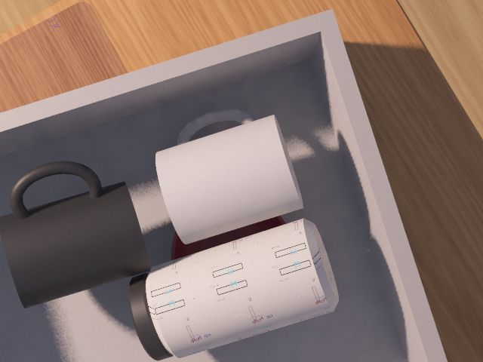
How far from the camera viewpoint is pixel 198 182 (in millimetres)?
761

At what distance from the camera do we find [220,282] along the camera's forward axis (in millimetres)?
755

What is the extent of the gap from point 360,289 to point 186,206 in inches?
7.42

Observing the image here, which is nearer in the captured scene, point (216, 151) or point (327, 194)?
point (216, 151)

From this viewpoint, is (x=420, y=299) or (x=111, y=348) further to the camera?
(x=111, y=348)

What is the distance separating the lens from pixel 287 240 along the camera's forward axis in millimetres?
756

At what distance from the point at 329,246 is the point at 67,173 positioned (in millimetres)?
242

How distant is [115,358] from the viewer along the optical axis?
856mm

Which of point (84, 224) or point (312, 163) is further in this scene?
point (312, 163)

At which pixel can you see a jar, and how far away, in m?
(233,291), 0.752 m

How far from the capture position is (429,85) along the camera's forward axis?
34.35 inches

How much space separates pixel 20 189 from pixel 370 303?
1.028 ft

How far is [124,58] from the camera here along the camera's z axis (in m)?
0.873

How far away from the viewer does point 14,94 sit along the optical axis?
2.857ft

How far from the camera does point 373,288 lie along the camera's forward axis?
2.821ft

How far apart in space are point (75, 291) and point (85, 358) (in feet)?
0.347

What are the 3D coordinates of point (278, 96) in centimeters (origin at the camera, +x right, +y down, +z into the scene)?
(3.2, -7.4, 86.9)

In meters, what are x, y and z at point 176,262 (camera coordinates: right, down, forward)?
(-0.051, 0.064, 0.785)
